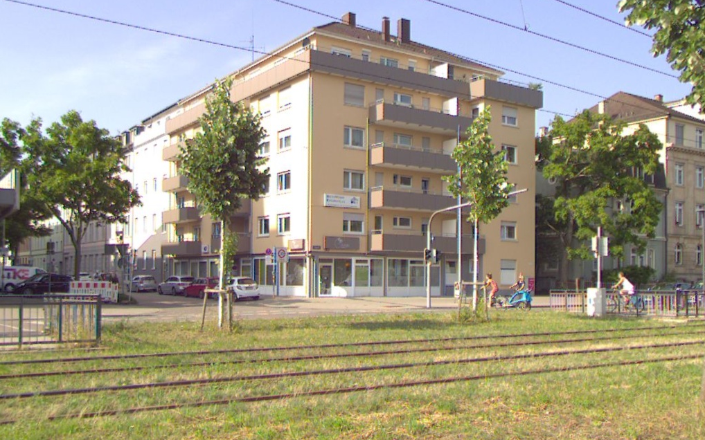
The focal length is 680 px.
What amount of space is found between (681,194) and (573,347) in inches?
2468

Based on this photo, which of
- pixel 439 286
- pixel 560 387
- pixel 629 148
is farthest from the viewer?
pixel 629 148

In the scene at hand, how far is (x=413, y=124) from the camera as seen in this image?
4915cm

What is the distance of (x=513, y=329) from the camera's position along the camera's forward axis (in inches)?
694

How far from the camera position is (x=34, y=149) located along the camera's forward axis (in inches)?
1349

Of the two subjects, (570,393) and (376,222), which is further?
(376,222)

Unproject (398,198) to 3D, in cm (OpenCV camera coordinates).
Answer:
(297, -132, 4603)

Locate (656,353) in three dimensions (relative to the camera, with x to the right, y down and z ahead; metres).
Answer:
(5.44, 2.34, 12.76)

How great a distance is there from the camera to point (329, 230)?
146 ft

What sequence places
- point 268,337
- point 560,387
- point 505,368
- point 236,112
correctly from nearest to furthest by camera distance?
1. point 560,387
2. point 505,368
3. point 268,337
4. point 236,112

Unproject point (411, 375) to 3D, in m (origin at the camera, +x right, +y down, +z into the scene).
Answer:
(0.80, 2.06, 9.43)

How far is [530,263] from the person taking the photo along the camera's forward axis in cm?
6301

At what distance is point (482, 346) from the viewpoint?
13481mm

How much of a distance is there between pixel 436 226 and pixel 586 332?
33.0 meters

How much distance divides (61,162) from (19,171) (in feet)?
17.3

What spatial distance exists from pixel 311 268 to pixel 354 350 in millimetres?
31308

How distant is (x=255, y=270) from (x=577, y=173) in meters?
26.8

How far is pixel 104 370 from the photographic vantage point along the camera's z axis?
9.59m

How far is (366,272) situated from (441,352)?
111ft

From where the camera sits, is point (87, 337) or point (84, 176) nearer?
point (87, 337)

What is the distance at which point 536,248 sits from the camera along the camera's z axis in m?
57.3

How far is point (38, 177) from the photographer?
112 feet

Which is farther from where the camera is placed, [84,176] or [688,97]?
[84,176]
